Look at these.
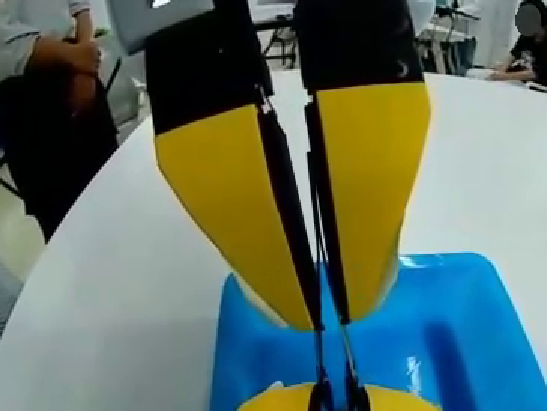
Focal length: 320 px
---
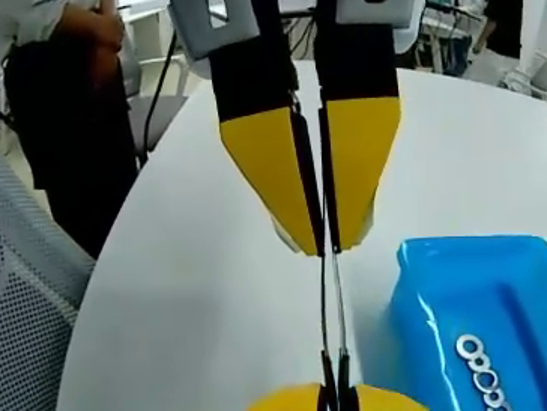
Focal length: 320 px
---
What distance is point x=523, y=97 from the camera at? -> The depth of point x=523, y=97 is 60.6 centimeters.
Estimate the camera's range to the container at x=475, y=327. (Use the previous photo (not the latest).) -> The estimated depth of the container at x=475, y=327 from the camera is 11.8 centimeters.
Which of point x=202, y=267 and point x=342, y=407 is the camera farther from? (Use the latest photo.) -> Measured from the camera, the farther of point x=202, y=267 and point x=342, y=407 is point x=202, y=267.
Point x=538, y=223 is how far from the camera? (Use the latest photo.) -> Seen from the camera, point x=538, y=223 lies at a depth of 25.1 centimeters.
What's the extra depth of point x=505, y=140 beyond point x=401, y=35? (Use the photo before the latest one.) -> Point x=505, y=140 is farther from the camera than point x=401, y=35 by 28.0 centimeters.
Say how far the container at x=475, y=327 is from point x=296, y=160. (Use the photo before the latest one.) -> The 3D distance between the container at x=475, y=327 and point x=296, y=160 comes to 23.3 centimeters.
